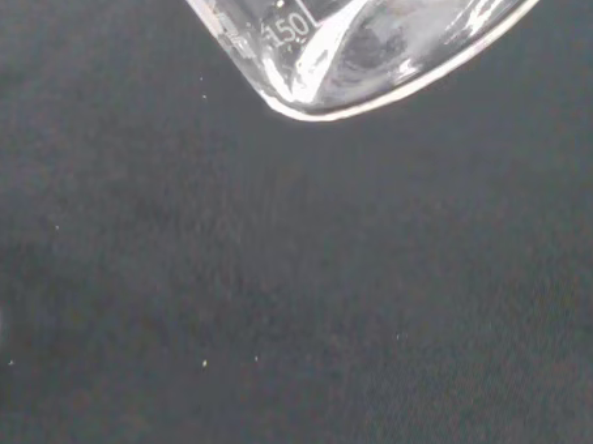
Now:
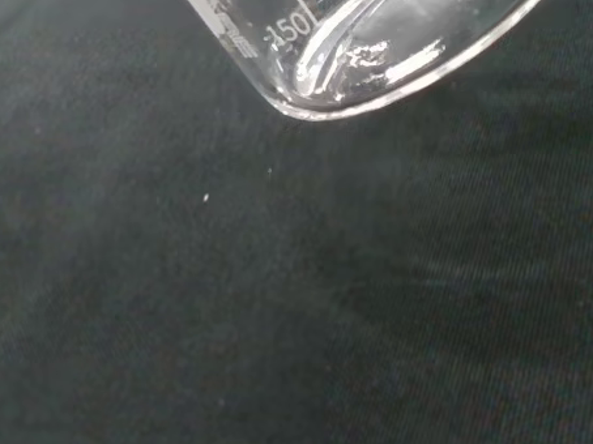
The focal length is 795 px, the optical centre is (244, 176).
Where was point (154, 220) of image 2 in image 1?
[159, 366]
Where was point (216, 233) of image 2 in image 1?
[208, 399]
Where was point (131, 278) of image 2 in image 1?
[139, 417]
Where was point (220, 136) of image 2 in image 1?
[215, 304]
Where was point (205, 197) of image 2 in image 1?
[201, 362]
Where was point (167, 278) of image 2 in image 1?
[168, 428]
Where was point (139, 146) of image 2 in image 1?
[147, 285]
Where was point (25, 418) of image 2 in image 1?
out of view
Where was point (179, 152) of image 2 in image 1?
[181, 306]
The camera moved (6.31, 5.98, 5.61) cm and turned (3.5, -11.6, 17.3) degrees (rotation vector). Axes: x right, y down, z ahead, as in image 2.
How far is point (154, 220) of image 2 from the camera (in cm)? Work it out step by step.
Same point in image 1: (159, 366)
Lens distortion: small
Corrected for the turn = (159, 366) rotated by (-3.5, 11.6, -17.3) degrees = (387, 412)
Parallax in x = 387 − 154 = 233 px
Pixels from centre = 387 − 244 = 143 px
Depth = (focal length × move right − pixels from centre × move ahead) ÷ parallax = (795 × 6.31 − 143 × 5.61) ÷ 233 = (5016.45 − 802.23) ÷ 233 = 4214.22 ÷ 233 = 18.1 cm
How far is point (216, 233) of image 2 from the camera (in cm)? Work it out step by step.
Same point in image 1: (208, 399)
Lens distortion: small
Corrected for the turn = (208, 399) rotated by (-3.5, 11.6, -17.3) degrees = (447, 433)
Parallax in x = 447 − 216 = 231 px
Pixels from centre = 447 − 244 = 203 px
Depth = (focal length × move right − pixels from centre × move ahead) ÷ parallax = (795 × 6.31 − 203 × 5.61) ÷ 231 = (5016.45 − 1138.83) ÷ 231 = 3877.62 ÷ 231 = 16.8 cm
